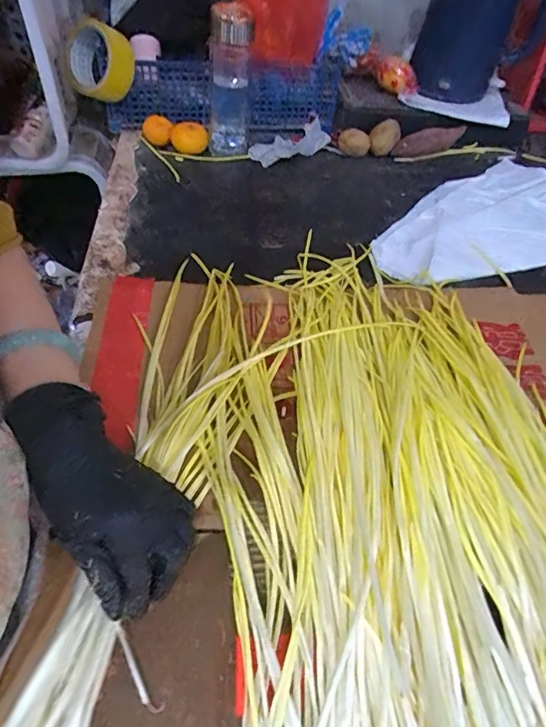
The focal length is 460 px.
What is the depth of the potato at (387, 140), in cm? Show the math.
Opposite edges: (385, 119), (385, 156)
True span ≈ 6.3 cm
Apparent span = 156 - 119 = 37 px
Depth = focal length * true span / apparent span = 460 * 6.3 / 37 = 78.3 cm
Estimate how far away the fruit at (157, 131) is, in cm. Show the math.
Opposite edges: (157, 114), (157, 147)
True span ≈ 5.3 cm
Apparent span = 147 - 114 = 33 px
Depth = focal length * true span / apparent span = 460 * 5.3 / 33 = 73.9 cm
